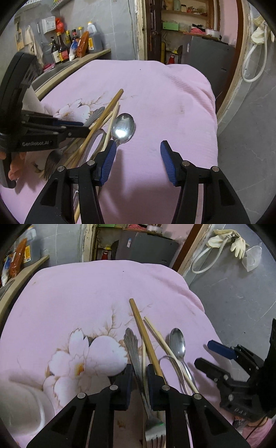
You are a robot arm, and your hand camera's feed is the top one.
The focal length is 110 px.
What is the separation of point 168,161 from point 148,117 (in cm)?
9.6

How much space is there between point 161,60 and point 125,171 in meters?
1.687

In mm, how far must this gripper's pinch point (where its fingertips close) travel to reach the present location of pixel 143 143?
17

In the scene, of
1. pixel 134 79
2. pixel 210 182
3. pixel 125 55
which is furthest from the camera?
pixel 125 55

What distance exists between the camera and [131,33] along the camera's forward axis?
0.529m

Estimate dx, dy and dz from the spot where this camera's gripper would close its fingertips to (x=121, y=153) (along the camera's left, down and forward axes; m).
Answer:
(0.022, 0.016, 0.007)

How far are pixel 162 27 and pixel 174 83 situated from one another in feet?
4.901

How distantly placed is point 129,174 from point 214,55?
110.4 cm

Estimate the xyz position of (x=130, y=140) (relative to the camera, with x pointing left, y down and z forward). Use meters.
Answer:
(0.010, 0.037, 0.149)

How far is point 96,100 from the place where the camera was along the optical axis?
21.7cm

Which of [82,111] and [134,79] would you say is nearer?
[82,111]

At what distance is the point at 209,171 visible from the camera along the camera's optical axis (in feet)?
0.207

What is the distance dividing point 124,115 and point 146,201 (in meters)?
0.125

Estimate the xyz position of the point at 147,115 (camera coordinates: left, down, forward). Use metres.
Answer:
(-0.017, 0.001, 0.180)

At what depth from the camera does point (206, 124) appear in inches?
6.02

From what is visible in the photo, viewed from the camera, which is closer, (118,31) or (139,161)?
(139,161)

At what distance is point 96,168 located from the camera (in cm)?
7.2

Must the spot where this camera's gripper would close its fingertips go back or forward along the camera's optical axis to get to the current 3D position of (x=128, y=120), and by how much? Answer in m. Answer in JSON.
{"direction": "forward", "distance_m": 0.028}

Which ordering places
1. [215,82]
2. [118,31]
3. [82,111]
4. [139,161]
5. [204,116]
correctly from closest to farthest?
[139,161]
[204,116]
[82,111]
[118,31]
[215,82]

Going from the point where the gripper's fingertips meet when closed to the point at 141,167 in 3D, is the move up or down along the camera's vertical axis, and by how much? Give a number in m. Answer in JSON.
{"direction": "down", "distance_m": 0.029}

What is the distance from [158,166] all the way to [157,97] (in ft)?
0.445

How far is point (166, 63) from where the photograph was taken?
4.860ft

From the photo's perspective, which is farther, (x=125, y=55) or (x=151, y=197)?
(x=125, y=55)

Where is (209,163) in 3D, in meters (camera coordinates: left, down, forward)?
(-0.097, 0.066, 0.107)

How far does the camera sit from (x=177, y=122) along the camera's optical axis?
0.160 meters

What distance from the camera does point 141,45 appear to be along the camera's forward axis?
58.4 cm

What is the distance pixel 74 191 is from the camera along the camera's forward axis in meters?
0.092
